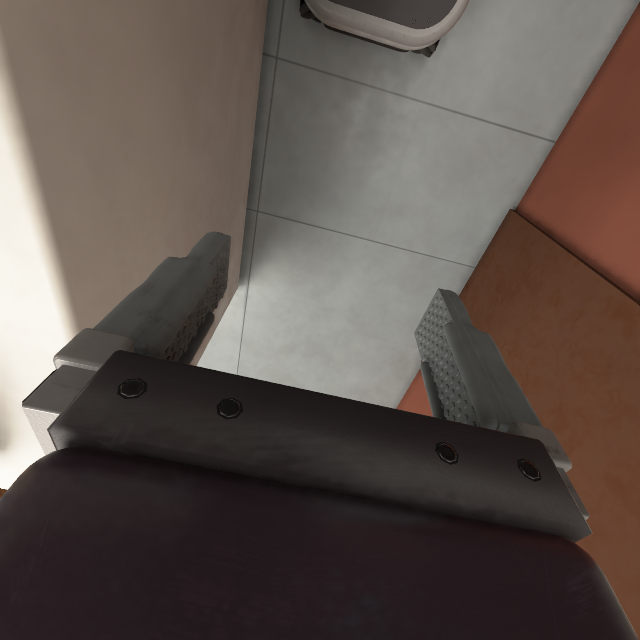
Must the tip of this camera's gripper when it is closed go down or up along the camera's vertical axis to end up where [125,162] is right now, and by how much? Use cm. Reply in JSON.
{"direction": "up", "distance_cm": 19.7}

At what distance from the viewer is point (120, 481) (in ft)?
0.15

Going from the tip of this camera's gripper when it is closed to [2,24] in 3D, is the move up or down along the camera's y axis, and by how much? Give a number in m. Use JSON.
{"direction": "up", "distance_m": 0.209}

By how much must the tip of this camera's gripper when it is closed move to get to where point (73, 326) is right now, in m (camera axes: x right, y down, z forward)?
(-0.317, 0.023, 0.258)

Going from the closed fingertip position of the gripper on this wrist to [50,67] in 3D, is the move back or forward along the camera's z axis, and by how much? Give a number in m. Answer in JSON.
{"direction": "forward", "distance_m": 0.141}

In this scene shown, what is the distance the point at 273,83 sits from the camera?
1.03 m

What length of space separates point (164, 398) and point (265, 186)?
127.5cm

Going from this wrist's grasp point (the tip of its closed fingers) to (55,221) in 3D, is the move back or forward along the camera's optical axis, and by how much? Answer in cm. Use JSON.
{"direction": "forward", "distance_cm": 18.8}

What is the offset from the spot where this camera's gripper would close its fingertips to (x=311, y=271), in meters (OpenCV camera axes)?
(-0.042, -0.196, 1.255)

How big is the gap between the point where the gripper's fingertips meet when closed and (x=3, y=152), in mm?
340

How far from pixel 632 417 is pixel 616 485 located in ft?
0.45

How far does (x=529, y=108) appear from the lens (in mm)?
1023

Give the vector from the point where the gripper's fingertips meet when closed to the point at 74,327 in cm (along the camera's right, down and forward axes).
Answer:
(-31.7, 2.5, 26.0)

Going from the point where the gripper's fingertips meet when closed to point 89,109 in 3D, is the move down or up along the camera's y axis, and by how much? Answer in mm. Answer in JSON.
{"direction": "up", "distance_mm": 213}

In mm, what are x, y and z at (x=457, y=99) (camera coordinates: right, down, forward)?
(433, -695, 1021)

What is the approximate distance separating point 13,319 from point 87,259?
0.12 metres

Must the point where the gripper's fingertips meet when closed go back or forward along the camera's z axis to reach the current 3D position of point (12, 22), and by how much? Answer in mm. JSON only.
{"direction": "forward", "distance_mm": 100}

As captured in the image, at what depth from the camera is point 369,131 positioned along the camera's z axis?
3.567 ft

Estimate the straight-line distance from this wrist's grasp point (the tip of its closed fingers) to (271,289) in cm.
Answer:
134.7

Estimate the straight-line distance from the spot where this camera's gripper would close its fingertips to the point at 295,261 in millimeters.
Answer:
1259
